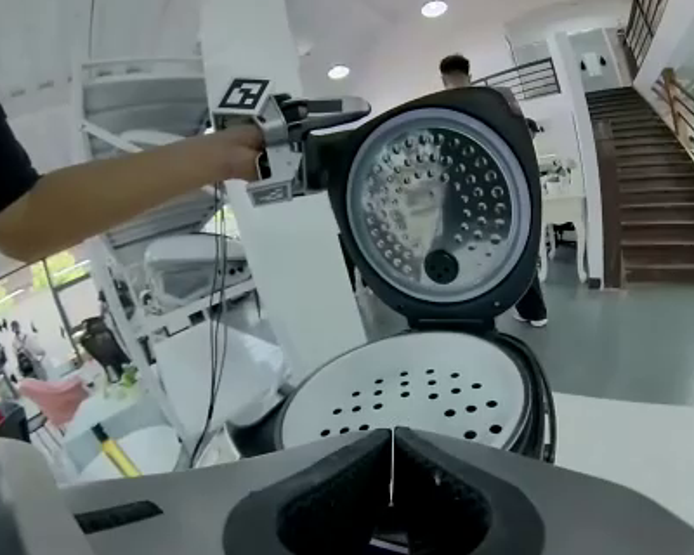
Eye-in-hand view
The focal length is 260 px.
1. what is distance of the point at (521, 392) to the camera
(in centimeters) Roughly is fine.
17
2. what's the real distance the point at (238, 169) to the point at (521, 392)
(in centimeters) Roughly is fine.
37
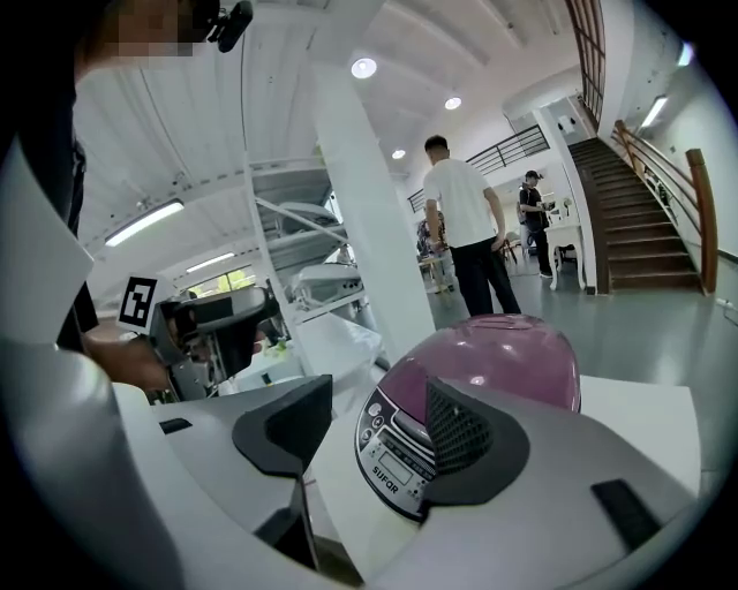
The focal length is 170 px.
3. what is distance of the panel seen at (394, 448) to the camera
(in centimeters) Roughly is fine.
14
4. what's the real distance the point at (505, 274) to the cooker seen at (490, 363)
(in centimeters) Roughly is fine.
138
